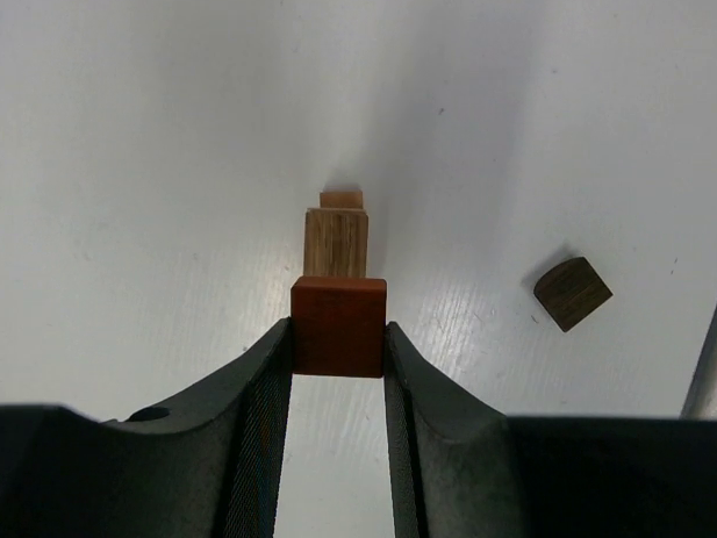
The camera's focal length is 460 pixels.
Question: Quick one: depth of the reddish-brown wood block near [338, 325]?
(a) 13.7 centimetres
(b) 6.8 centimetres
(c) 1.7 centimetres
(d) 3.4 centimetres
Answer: a

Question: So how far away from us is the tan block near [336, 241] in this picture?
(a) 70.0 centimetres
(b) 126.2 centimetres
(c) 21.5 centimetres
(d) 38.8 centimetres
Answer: c

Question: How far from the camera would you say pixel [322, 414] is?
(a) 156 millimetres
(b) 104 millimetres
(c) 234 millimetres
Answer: b

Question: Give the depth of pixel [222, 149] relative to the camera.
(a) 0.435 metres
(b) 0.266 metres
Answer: b

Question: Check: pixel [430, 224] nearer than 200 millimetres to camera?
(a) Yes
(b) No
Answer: b

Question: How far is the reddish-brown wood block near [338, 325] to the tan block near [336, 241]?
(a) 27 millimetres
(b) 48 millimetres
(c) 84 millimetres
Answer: c

